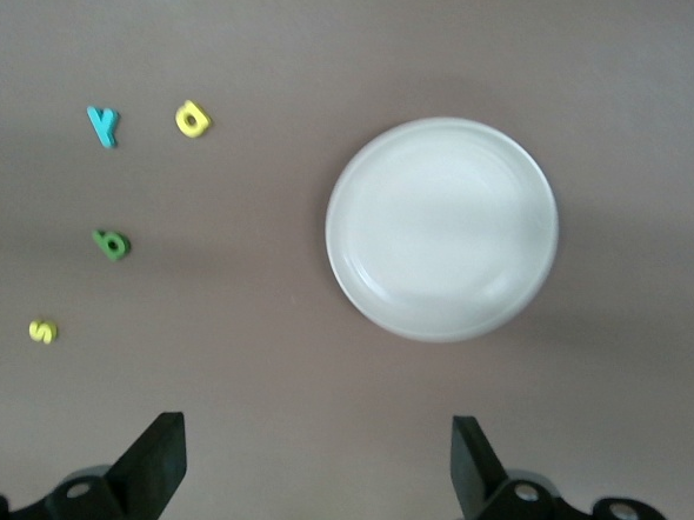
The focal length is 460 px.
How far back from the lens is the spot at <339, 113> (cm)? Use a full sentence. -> Along the camera's viewing axis, the spot at <339, 113> is 39.1 cm out.
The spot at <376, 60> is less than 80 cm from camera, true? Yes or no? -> Yes.
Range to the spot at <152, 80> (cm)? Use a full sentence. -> Seen from the camera, the spot at <152, 80> lies at a depth of 39.6 cm.
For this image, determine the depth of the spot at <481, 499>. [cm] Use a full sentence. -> From where the picture was taken, the spot at <481, 499> is about 11.5 cm away.
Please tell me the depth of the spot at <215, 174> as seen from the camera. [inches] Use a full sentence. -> The spot at <215, 174> appears at a camera distance of 16.5 in.
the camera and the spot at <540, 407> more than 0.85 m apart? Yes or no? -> No.
